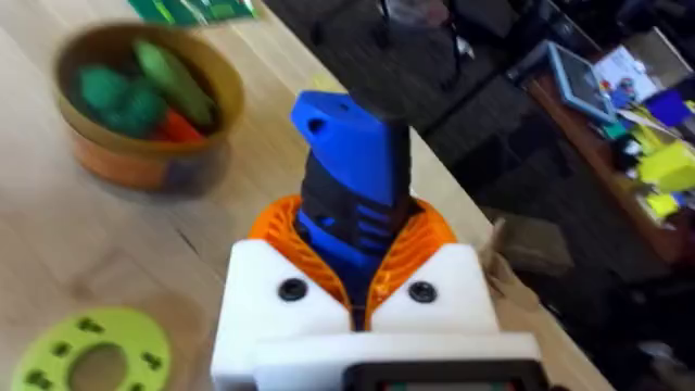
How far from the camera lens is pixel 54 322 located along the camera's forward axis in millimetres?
288

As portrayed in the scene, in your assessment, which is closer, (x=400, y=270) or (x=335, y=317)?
(x=335, y=317)

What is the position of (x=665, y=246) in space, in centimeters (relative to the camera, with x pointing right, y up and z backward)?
(92.3, -16.5, -117.0)

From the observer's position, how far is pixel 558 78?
137.2 centimetres

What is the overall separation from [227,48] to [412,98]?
1.800 metres

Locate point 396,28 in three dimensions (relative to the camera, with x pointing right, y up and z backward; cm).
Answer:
(28.8, 104.2, -256.4)

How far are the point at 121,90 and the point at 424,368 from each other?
30.7cm

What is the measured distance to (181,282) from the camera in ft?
1.140

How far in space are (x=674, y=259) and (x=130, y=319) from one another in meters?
1.398

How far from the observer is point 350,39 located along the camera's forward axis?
2234 mm

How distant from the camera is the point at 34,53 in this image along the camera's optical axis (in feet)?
1.300

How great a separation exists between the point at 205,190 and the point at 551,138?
1220 mm

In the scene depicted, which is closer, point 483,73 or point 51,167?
point 51,167

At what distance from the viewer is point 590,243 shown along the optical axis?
7.780 ft

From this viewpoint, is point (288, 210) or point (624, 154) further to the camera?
point (624, 154)

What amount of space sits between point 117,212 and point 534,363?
0.360 metres

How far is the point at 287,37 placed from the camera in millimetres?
616

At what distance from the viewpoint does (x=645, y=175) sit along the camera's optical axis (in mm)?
1261

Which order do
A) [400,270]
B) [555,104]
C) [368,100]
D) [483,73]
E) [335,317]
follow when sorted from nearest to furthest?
[335,317]
[400,270]
[368,100]
[555,104]
[483,73]

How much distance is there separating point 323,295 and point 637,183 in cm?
148.5

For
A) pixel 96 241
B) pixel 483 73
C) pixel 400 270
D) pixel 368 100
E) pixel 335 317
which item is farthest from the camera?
pixel 483 73

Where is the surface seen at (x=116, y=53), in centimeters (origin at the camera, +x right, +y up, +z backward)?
(-21.1, 12.2, -35.5)

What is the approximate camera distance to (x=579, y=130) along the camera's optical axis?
128.5cm
